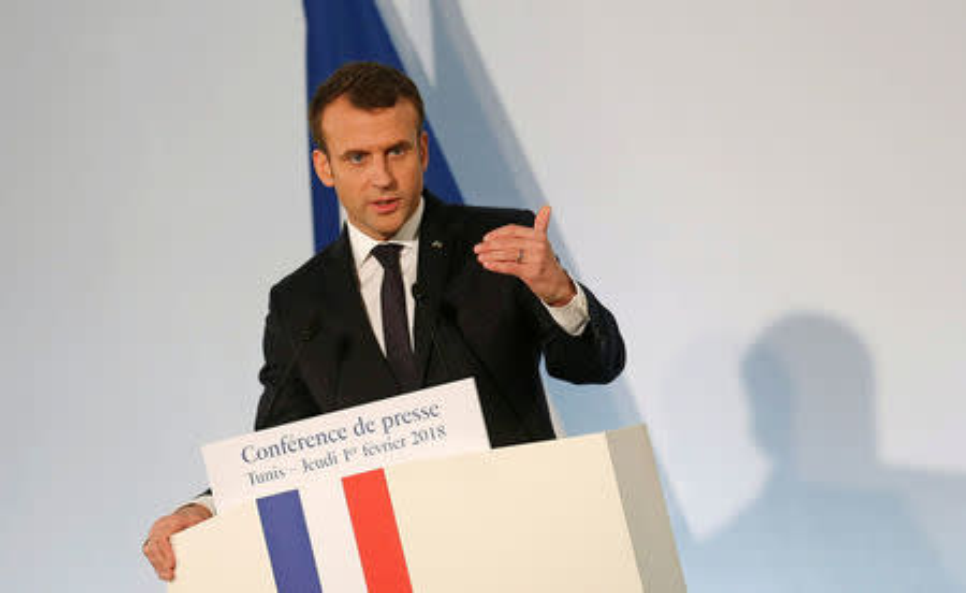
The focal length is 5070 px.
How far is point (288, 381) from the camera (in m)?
6.703
